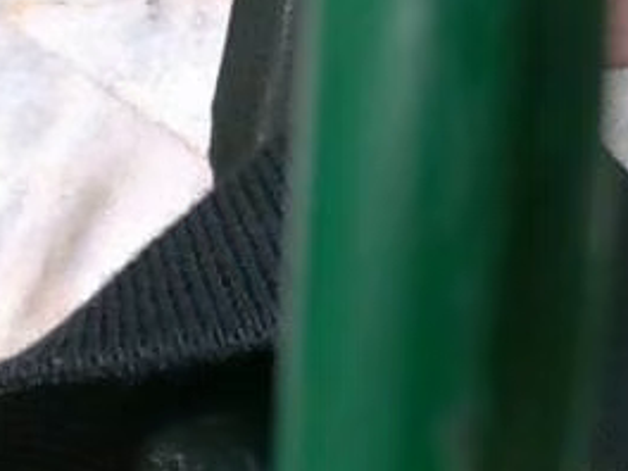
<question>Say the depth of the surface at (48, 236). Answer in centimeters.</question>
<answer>97.9 centimeters.</answer>
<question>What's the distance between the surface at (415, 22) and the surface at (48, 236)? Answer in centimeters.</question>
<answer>The distance is about 94.6 centimeters.</answer>
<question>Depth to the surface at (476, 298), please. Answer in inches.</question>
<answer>Around 2.7 inches.</answer>
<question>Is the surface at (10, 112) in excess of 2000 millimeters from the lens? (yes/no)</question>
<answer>No</answer>
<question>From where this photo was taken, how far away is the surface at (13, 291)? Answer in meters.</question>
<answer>Roughly 0.957 meters from the viewpoint.</answer>
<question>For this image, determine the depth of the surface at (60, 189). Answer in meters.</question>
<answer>Its depth is about 1.003 meters.</answer>
